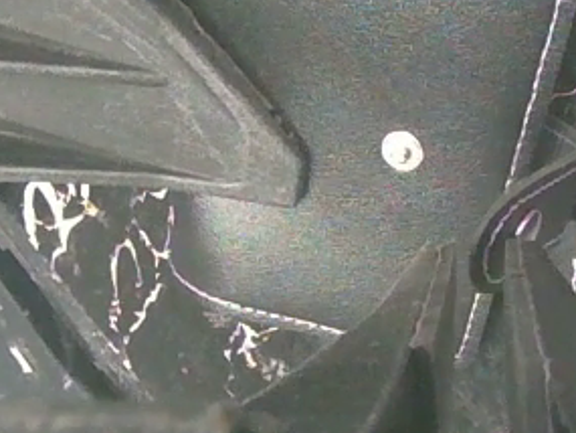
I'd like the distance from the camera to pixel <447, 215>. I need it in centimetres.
17.2 centimetres

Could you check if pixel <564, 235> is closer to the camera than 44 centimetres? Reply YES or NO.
YES

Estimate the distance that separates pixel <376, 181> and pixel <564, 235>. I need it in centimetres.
4.4 centimetres

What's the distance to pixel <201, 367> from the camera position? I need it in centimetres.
28.5 centimetres

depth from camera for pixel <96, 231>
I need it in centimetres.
30.7 centimetres

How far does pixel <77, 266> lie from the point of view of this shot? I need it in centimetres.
31.9 centimetres

